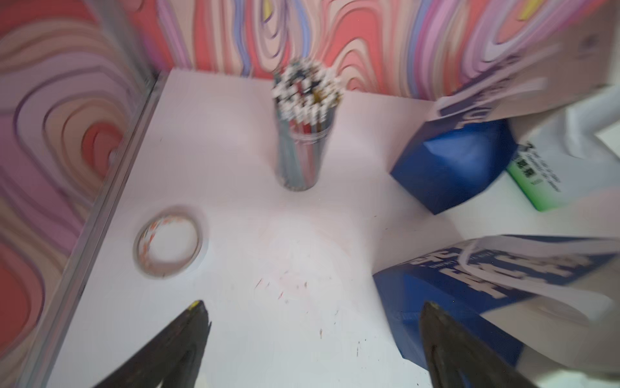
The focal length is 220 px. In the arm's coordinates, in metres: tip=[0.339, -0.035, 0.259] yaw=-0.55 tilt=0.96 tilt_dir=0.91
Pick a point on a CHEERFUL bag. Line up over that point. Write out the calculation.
CHEERFUL bag: at (470, 289)
Spot straight below the gripper: (284, 313)
Gap right in the picture ≈ 0.156 m
Gap up in the picture ≈ 0.017 m
Picture right, in the arm's axes = (cos(yaw), sin(yaw)) = (cos(-0.55), sin(-0.55)) = (0.853, -0.523)
Picture up, in the arm's axes = (-sin(yaw), cos(yaw)) = (0.523, 0.853)
Move = gap right × picture right + gap up × picture up = 0.156 × (0.853, -0.523) + 0.017 × (0.523, 0.853) = (0.142, -0.067) m
New position = tip + move = (0.339, -0.035) + (0.142, -0.067) = (0.481, -0.102) m
Length of the move = √(0.142² + (-0.067)²) = 0.157 m
Lined up already (within 0.02 m)? 0.157 ≥ 0.02, so no
